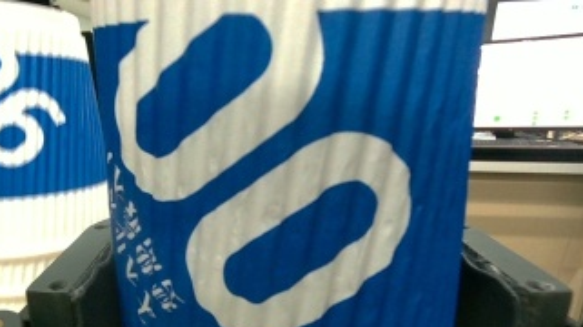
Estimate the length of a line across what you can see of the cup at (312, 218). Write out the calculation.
True span ~ 5.2 cm
Endpoints: (115, 218), (462, 218)
Apparent span = 462 - 115 = 347 px
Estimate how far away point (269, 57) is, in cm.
4.5
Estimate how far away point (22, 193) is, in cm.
14.9
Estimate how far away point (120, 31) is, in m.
0.050
